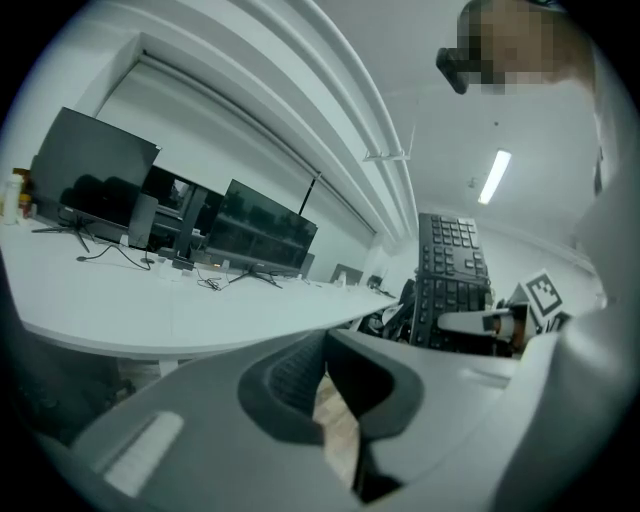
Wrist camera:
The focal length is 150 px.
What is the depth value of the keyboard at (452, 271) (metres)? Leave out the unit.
0.17

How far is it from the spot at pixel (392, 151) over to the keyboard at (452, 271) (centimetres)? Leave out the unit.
130

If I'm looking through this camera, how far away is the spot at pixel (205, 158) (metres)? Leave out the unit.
0.75

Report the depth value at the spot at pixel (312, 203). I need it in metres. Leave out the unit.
1.53

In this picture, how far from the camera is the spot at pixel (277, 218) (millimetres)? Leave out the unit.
829

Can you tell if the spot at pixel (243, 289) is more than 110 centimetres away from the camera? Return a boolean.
false

